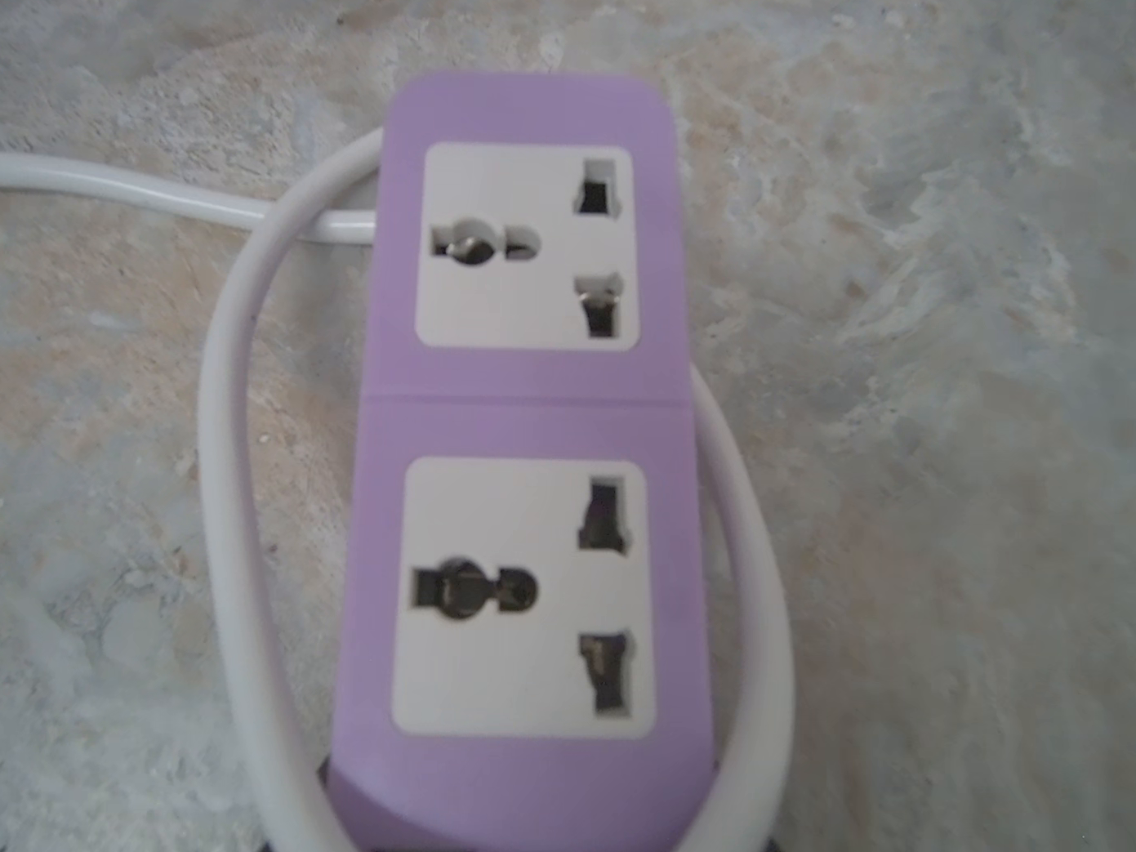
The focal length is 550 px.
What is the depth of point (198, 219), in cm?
13.8
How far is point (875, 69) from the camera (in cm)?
16.1
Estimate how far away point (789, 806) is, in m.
0.104
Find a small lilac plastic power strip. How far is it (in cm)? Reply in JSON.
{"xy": [558, 817], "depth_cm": 6.5}
